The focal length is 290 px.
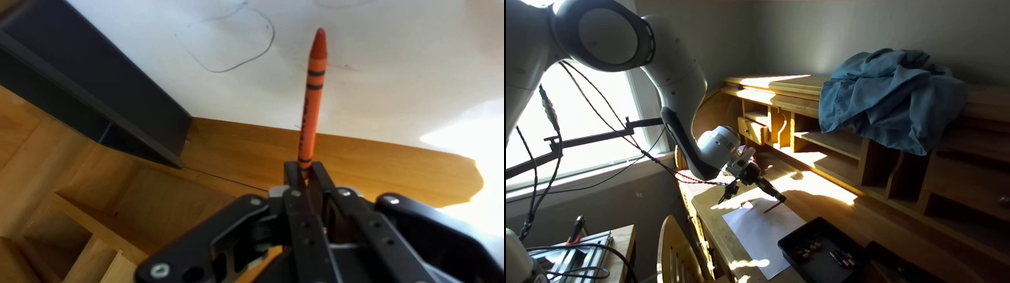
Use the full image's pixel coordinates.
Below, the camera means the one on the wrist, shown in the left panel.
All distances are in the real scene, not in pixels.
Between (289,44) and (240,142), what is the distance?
16.1 centimetres

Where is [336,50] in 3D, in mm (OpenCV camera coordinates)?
(38, -42, 131)

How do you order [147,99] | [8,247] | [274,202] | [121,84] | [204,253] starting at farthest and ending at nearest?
[8,247], [147,99], [121,84], [274,202], [204,253]

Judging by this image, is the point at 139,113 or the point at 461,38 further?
the point at 139,113

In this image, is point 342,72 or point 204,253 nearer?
point 204,253

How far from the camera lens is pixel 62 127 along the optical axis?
64.2 centimetres

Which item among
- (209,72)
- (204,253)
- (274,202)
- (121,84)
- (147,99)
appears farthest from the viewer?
(147,99)

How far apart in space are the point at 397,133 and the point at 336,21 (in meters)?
0.083

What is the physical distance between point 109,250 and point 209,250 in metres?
0.395

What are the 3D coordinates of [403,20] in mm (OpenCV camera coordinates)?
(54, -45, 104)

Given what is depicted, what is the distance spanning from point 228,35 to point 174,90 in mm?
105

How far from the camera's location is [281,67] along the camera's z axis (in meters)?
0.158

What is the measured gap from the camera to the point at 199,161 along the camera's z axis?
0.443m

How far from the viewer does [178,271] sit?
0.272 ft

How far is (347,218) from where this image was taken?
10.7 cm

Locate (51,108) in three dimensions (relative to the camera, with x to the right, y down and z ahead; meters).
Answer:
(-0.223, -0.039, 0.319)

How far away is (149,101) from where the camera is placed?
240mm

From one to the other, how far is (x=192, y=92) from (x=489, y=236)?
20.2 cm

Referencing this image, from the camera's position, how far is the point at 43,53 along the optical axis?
6.83 inches

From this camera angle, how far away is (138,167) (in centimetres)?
67.4

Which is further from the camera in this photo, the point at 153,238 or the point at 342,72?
the point at 153,238

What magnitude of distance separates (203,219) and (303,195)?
428 millimetres

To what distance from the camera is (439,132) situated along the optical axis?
0.493 ft
